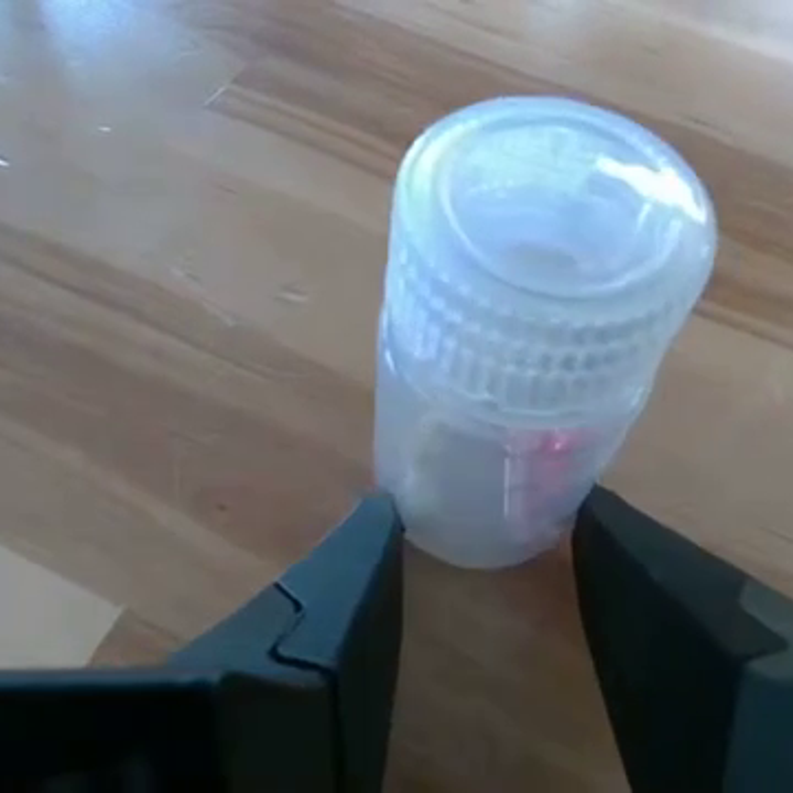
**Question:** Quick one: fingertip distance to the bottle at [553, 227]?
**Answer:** It's 2.0 in.

